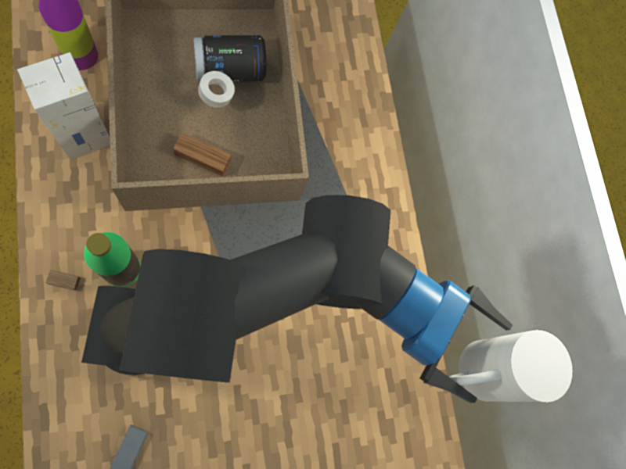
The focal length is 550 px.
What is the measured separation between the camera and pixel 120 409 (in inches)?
33.81

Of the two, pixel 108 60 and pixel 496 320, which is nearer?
pixel 496 320

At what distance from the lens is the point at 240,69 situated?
962 mm

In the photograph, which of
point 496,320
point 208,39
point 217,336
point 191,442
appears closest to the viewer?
point 217,336

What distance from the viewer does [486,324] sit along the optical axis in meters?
1.041

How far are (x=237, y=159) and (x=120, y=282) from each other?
296 mm

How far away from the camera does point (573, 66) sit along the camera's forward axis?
2.155 m

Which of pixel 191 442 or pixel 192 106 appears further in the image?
pixel 192 106

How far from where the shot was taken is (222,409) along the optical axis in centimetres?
88.3

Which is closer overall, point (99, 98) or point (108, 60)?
point (108, 60)

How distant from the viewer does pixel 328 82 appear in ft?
3.471

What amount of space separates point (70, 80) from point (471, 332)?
84.8 centimetres

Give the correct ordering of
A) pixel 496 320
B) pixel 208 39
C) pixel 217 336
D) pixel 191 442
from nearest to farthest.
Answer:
pixel 217 336 → pixel 496 320 → pixel 191 442 → pixel 208 39

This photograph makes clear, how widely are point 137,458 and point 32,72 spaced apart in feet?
1.942

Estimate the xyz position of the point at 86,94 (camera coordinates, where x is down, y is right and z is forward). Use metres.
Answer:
(-0.201, -0.324, 0.785)

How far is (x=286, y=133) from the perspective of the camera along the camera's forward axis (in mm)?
1013

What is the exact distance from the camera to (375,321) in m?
0.958

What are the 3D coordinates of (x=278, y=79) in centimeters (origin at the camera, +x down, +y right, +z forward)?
(-29.4, -6.6, 103.7)

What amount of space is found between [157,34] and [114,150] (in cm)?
30.9

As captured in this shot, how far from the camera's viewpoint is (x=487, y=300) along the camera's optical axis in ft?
2.050

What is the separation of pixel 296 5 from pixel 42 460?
915mm

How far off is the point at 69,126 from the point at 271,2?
1.495 feet

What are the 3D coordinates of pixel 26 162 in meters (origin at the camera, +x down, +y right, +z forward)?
(-0.121, -0.485, 0.929)
